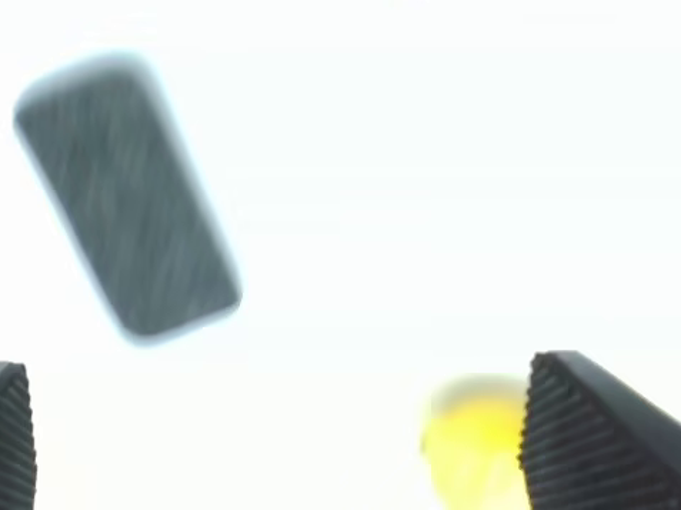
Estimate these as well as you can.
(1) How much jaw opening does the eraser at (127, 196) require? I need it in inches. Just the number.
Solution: 1.8
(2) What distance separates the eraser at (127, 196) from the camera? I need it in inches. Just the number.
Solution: 12.2
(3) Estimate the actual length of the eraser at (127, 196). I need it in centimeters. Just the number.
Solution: 10.3
